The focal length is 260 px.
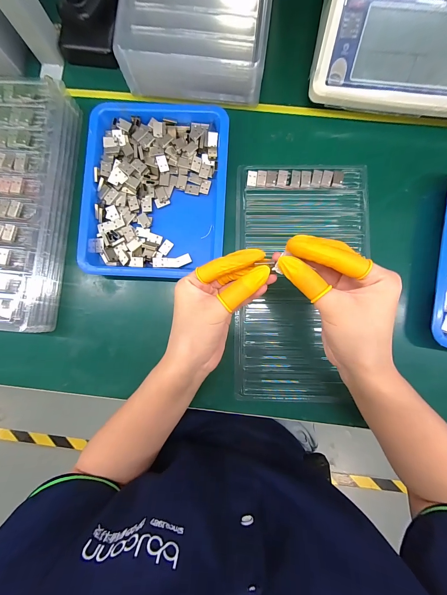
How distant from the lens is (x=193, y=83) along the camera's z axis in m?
0.35

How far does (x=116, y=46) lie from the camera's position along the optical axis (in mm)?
286

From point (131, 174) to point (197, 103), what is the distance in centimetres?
12.9

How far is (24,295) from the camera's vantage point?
0.924 feet

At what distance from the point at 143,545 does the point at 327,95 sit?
1.560 feet

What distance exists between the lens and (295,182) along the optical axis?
32.6 centimetres

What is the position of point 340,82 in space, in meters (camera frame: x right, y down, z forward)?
(0.138, -0.255, 0.304)

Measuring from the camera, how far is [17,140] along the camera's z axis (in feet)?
0.98

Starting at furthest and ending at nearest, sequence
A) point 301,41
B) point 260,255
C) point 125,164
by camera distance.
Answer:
point 301,41 > point 125,164 > point 260,255

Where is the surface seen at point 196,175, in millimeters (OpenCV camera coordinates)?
(-34, -156, 327)

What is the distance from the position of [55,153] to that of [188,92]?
0.20m

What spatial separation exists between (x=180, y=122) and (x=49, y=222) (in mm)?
205

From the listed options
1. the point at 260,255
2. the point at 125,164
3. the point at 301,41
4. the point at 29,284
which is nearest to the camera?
the point at 260,255

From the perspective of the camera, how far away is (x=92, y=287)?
1.084 ft

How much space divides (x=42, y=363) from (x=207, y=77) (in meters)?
0.43

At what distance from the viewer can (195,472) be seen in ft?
0.88

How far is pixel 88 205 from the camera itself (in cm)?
31.3

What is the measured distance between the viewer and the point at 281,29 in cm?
36.7

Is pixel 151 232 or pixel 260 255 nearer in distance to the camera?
pixel 260 255

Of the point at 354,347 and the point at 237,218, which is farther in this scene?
the point at 237,218

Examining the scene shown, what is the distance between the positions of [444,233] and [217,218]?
26.8 cm

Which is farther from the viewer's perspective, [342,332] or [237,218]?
[237,218]

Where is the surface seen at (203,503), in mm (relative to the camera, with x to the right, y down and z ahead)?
(-18, 187, 233)
